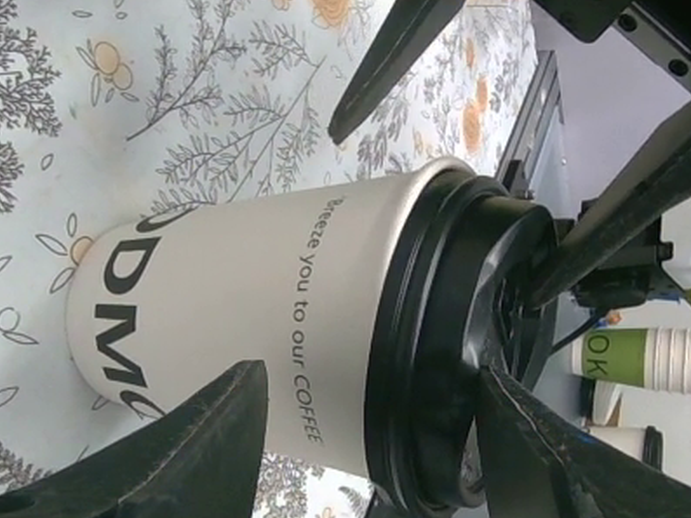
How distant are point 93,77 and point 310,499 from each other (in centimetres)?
21.1

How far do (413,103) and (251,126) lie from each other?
0.173 m

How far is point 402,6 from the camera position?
0.530ft

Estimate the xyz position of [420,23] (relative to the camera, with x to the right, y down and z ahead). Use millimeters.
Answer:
(18, -55, 163)

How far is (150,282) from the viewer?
0.186m

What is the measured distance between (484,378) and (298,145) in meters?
0.199

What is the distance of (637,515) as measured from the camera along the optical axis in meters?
0.067

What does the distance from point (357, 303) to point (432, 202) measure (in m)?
0.029

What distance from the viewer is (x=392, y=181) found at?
162 mm

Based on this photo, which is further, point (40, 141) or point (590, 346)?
point (590, 346)

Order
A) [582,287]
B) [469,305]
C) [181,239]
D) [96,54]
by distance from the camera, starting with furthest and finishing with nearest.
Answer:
[582,287], [96,54], [181,239], [469,305]

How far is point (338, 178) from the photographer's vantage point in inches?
13.61

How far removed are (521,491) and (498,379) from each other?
0.032 metres

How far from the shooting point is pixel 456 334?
14.1 cm

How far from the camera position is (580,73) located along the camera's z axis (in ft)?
2.526

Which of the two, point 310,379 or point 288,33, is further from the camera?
point 288,33

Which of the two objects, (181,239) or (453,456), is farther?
(181,239)

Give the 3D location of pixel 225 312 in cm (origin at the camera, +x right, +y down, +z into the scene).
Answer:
(-2.9, 1.3, 16.7)

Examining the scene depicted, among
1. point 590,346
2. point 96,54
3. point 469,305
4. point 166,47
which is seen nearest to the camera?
point 469,305

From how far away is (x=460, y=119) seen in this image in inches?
19.85

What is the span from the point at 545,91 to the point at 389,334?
2.192ft

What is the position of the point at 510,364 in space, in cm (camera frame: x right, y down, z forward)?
(4.3, 2.7, 17.5)

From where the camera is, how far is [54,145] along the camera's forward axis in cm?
20.1
